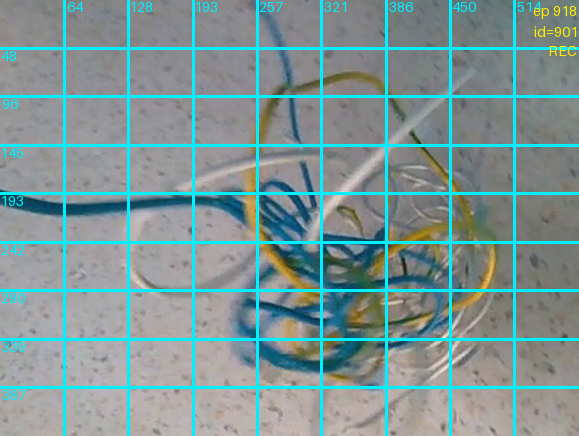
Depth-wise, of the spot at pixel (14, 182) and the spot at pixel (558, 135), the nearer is the spot at pixel (558, 135).
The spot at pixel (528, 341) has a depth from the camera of 8 inches.
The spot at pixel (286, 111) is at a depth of 11 inches.
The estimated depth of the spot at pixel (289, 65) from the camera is 11 inches.
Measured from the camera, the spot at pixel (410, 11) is 11 inches away.
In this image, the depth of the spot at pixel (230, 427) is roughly 10 inches.
